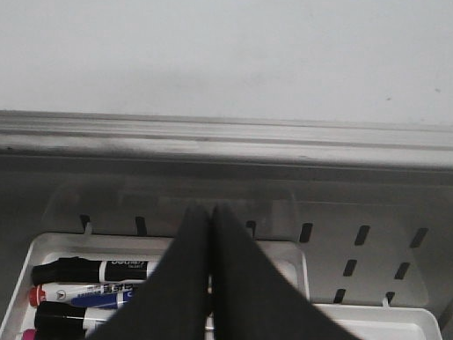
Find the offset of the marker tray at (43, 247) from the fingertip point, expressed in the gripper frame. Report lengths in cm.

12.5 cm left, then 13.4 cm down, then 17.4 cm forward

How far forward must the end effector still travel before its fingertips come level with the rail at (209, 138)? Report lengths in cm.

approximately 8.2 cm

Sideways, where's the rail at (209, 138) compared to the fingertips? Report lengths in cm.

0.1 cm left

